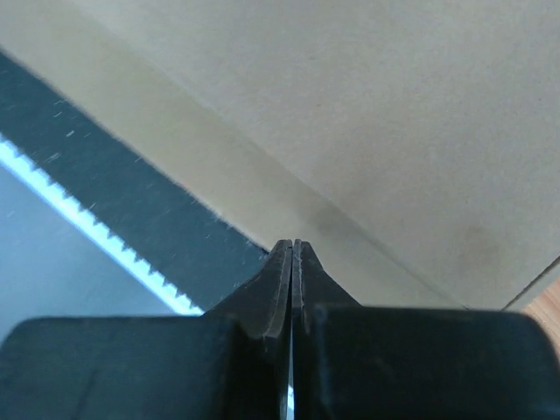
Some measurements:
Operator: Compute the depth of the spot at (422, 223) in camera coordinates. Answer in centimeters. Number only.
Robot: 20.5
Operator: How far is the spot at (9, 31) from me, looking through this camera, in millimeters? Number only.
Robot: 193
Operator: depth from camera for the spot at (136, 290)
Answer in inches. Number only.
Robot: 9.1
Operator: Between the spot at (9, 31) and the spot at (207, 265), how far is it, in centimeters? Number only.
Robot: 15.8
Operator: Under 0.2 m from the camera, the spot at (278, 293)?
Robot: Yes
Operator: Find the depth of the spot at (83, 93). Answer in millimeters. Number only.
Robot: 202
